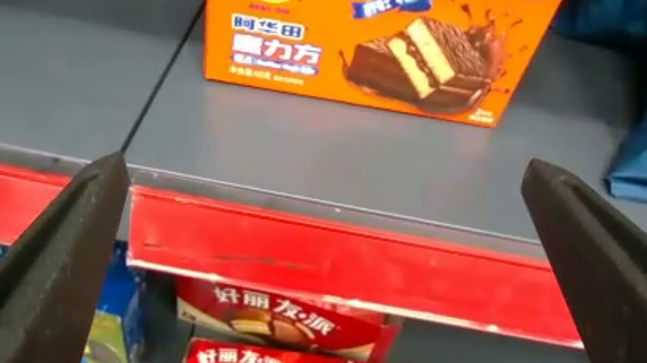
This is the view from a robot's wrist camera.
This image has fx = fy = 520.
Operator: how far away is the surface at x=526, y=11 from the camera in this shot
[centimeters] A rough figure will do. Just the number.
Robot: 27
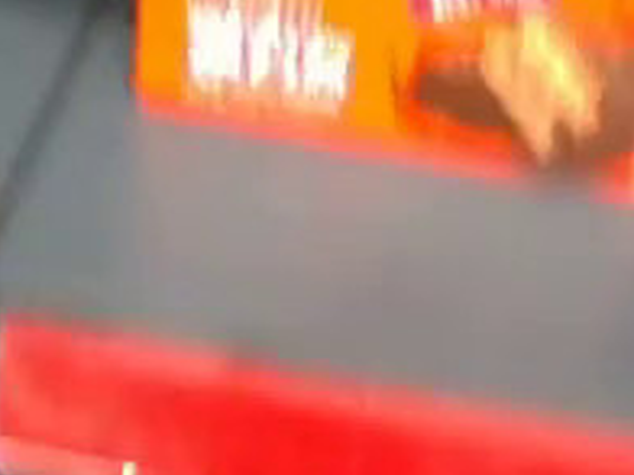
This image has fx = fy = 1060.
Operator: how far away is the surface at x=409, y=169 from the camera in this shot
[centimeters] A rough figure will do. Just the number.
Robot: 34
